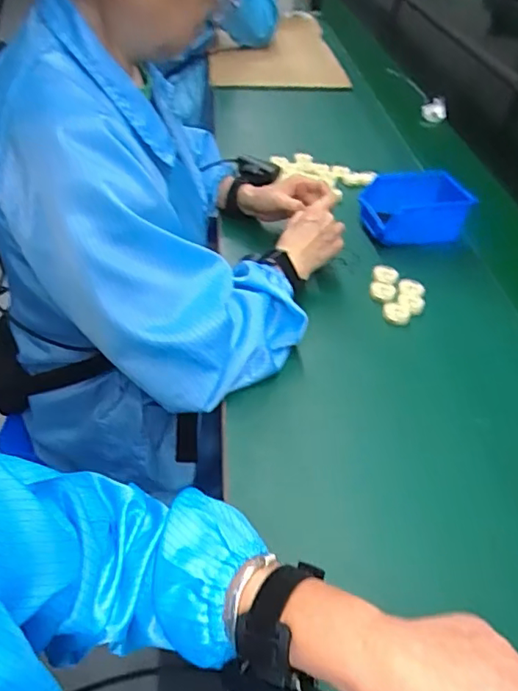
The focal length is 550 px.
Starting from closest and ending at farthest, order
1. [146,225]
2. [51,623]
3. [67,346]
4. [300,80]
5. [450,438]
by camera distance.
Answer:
1. [51,623]
2. [146,225]
3. [450,438]
4. [67,346]
5. [300,80]

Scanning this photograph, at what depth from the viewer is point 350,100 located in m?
1.341

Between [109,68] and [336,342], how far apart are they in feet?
1.260

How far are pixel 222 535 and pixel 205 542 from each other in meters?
0.012

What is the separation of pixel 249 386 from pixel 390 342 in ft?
0.665

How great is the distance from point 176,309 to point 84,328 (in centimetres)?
11.4

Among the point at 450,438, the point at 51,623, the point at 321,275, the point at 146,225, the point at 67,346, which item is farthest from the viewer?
the point at 321,275

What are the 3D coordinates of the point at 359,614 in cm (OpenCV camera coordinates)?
(6.0, 16.1, 33.2)

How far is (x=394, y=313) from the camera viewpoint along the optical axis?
28.00 inches

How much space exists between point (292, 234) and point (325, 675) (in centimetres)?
51.8

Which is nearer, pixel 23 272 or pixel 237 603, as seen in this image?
pixel 237 603

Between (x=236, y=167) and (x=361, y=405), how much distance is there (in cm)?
45.0

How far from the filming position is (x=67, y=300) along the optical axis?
1.902 feet

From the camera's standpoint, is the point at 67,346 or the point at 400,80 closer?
the point at 67,346

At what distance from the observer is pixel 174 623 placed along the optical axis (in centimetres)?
36.0

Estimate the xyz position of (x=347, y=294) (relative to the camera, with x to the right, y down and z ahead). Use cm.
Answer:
(11.9, -6.9, 75.2)

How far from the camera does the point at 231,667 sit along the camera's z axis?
14.86 inches

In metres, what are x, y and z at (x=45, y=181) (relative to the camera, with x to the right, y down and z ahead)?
(-0.199, -0.153, 0.511)

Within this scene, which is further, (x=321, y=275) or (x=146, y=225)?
(x=321, y=275)

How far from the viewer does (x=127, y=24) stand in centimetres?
55.6

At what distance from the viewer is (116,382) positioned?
2.407ft

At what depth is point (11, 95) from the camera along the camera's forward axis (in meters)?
0.517

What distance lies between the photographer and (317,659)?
0.317m
